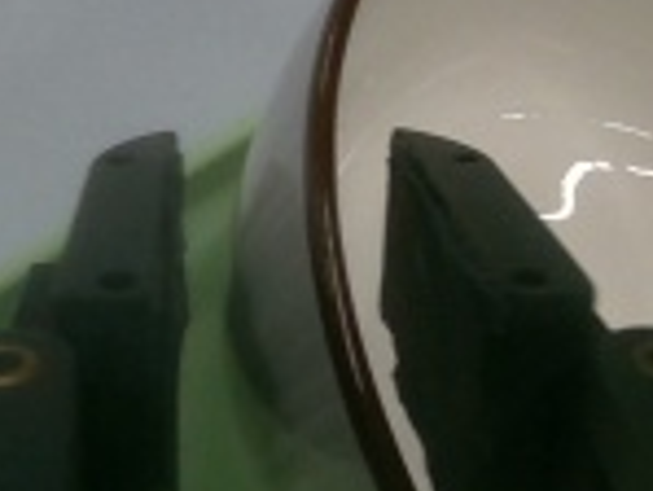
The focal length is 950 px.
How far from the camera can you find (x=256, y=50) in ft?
0.521

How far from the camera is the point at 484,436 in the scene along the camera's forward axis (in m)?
0.076

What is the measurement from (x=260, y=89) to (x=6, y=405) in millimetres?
102

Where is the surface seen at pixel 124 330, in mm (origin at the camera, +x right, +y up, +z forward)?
(-15, -6, 70)

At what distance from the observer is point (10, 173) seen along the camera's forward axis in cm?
13.1

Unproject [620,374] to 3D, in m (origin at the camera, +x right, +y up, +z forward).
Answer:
(0.020, -0.009, 0.070)

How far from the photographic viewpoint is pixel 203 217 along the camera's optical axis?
135mm

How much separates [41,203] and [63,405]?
2.98 inches

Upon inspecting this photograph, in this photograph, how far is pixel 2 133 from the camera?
132 mm

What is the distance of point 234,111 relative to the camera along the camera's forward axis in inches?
5.96

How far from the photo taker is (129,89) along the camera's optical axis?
14.5 centimetres

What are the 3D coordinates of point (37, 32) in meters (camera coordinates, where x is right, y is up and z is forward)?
(-0.045, 0.033, 0.141)

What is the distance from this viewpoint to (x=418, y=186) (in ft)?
0.292

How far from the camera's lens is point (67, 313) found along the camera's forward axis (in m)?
0.069
